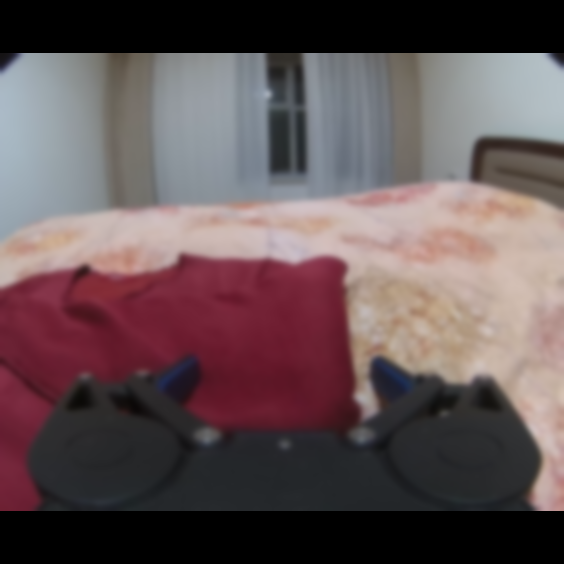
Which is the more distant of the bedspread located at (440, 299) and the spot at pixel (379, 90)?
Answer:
the spot at pixel (379, 90)
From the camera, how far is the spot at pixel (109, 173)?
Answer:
2017 millimetres
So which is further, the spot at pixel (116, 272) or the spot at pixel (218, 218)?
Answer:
the spot at pixel (218, 218)
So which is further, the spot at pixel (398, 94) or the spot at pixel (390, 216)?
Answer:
the spot at pixel (398, 94)
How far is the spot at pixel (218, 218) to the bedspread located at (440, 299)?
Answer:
407 millimetres
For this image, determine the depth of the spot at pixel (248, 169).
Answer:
2266 millimetres
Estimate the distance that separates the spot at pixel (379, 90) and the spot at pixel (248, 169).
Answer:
1587 millimetres
